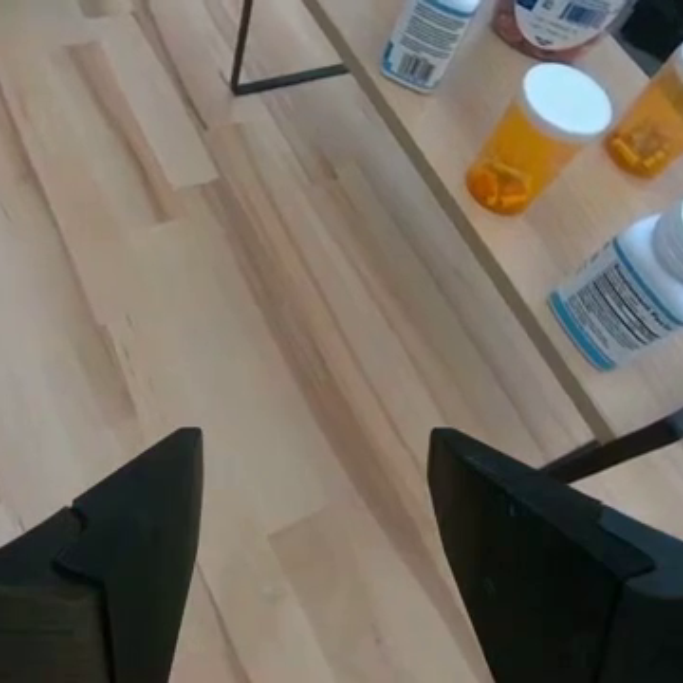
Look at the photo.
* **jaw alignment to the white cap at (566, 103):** 13.1 centimeters right, 6.1 centimeters up
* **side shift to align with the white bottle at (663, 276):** 15.5 centimeters right
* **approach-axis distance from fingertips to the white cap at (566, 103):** 21.2 centimeters
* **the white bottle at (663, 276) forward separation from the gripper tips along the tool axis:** 15.3 centimeters
